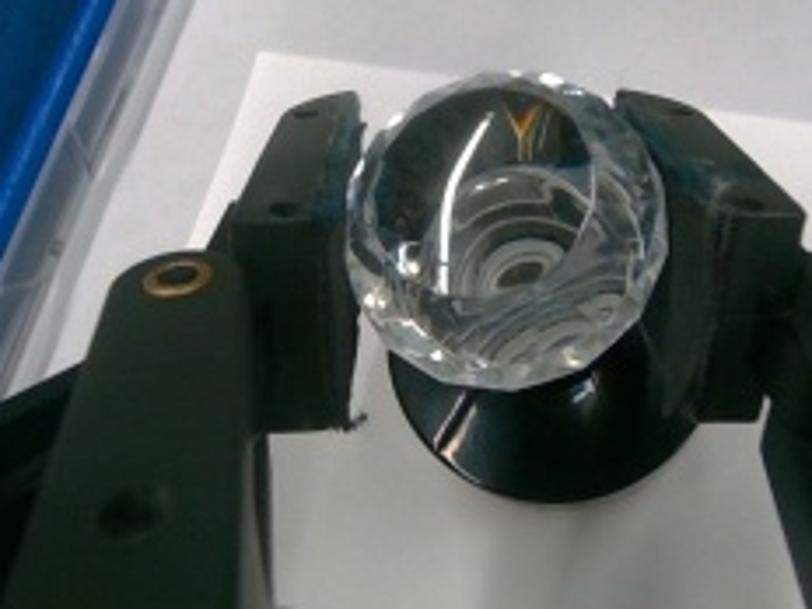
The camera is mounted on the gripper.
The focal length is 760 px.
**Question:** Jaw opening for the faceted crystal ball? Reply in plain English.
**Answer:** It measures about 35 mm.

